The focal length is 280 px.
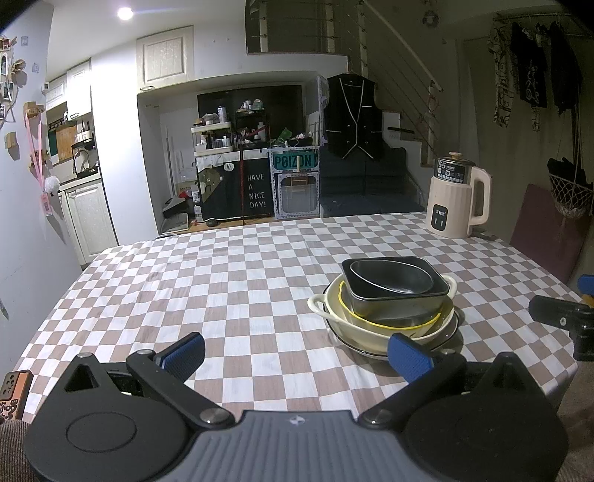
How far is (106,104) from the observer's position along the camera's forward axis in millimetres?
1397

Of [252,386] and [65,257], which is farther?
[65,257]

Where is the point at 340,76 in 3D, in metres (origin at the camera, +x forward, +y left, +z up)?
(1.587, -0.305, 1.363)

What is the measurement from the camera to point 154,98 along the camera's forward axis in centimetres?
168.7

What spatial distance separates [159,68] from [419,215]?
194.5 cm

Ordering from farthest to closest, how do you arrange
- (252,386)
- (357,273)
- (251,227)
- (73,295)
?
(251,227), (73,295), (357,273), (252,386)

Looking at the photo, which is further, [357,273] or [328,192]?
[328,192]

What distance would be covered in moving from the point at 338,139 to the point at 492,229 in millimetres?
1720

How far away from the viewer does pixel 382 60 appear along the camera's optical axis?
1574mm

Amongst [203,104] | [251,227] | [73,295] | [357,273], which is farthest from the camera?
[203,104]

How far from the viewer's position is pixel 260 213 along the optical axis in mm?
2121

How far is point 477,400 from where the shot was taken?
0.186 ft

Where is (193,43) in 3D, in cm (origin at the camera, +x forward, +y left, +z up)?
(135.7, 72.6, 159.2)

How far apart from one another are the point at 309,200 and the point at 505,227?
1.812 metres

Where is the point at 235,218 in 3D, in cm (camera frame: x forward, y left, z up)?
(211.4, 47.8, 40.1)

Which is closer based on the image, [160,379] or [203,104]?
[160,379]

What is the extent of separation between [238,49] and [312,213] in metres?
1.393

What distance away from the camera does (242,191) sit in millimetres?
2027

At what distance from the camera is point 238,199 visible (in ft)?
6.720

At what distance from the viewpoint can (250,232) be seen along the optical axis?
0.691 meters

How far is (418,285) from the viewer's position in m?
0.331

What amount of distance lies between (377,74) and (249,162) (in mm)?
1197

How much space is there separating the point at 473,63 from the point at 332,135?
5.408 feet
